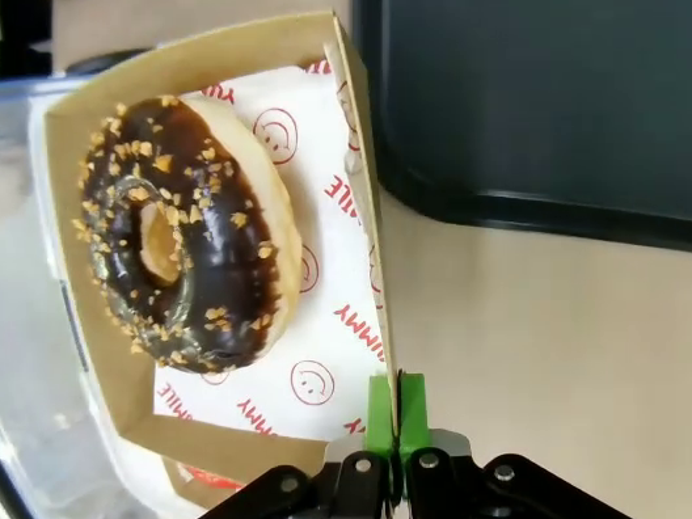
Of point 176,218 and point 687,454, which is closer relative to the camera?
point 176,218

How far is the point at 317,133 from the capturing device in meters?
0.134

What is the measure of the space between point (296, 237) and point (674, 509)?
0.326 meters

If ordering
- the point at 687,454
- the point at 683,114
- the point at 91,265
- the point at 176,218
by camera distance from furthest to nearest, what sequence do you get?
the point at 687,454 → the point at 683,114 → the point at 91,265 → the point at 176,218

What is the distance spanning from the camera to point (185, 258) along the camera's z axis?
0.406 ft

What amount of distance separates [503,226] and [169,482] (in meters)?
0.397

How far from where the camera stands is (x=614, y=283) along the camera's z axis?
22.6 centimetres

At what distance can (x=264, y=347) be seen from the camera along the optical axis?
0.133m

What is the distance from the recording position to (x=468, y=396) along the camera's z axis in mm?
281

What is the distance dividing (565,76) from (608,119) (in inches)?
1.19

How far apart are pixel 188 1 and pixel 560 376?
33.6 cm

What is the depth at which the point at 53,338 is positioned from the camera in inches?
15.54

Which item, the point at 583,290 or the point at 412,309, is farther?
the point at 412,309

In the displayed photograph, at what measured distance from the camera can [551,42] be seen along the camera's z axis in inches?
7.92

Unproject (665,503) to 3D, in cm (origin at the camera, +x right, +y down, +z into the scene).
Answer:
(22.2, 17.1, 24.6)

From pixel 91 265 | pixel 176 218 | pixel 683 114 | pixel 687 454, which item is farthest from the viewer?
pixel 687 454

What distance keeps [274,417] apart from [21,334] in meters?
0.329

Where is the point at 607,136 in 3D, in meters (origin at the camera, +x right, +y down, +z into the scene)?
(0.128, -0.061, 0.205)

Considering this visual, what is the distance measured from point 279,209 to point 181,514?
1.562ft

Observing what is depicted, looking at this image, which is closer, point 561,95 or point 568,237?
point 561,95

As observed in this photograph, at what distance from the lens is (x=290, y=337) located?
157mm

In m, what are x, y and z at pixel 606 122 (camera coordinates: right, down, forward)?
(0.127, -0.068, 0.203)

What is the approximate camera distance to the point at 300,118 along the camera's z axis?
0.135m
